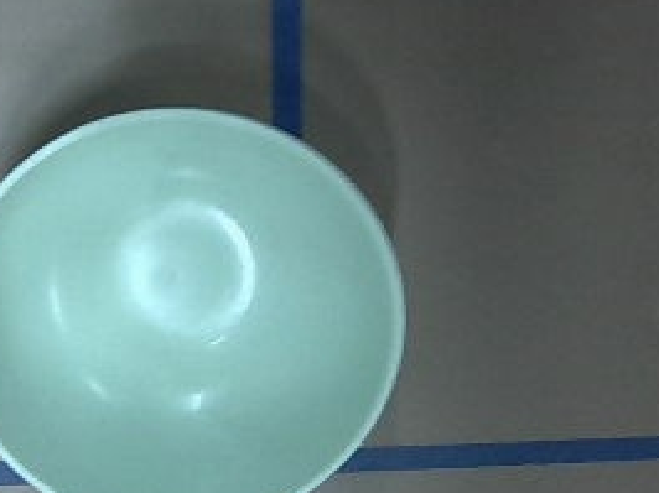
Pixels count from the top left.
### Estimate, in the real 3D scene, the distance from point (566, 78) to point (328, 466).
(A) 8.4cm
(B) 28.2cm
(C) 15.4cm
(D) 4.6cm
(C)

### distance camera point (566, 78)
(A) 39.5cm
(B) 24.1cm
(A)

### Estimate the distance from the camera to point (80, 224).
(A) 11.5cm
(B) 20.6cm
(C) 36.7cm
(C)

### Is the gap between the camera and point (23, 95) smaller than 20cm?
(A) Yes
(B) No
(B)

### What distance is point (568, 68) from the camera at?
(A) 39.4cm
(B) 9.3cm
(C) 24.3cm
(D) 15.0cm
(A)

